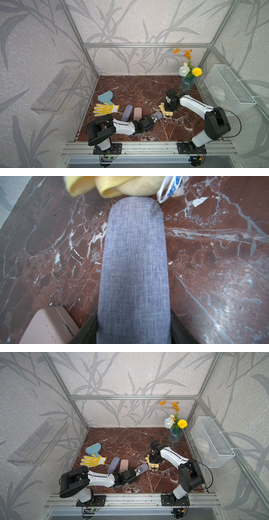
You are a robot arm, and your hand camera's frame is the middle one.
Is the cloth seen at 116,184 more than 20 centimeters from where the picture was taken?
no

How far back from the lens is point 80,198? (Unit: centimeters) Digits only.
20.5

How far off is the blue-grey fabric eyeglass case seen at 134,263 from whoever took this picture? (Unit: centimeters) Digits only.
8.3

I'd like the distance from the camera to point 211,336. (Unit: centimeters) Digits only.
8.3

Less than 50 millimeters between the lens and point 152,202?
no

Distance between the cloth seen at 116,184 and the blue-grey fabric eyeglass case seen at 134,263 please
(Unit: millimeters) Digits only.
78

